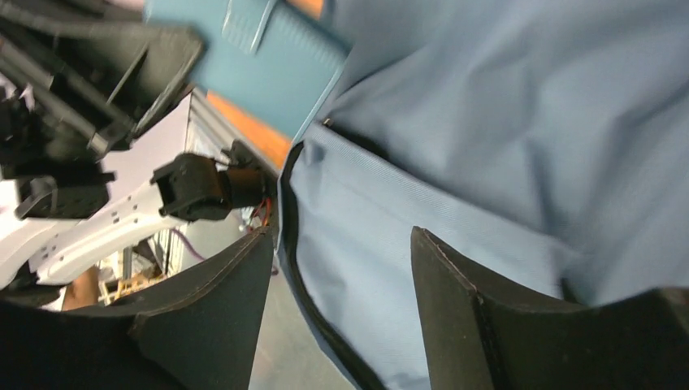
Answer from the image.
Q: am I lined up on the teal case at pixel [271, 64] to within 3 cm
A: No.
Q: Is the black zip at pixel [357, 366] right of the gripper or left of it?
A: Right.
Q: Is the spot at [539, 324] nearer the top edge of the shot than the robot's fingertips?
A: No.
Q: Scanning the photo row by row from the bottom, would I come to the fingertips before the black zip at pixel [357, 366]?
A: No.
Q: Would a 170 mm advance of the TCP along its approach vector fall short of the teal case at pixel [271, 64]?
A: No.
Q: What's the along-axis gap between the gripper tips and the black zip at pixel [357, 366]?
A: About 0.6 cm.
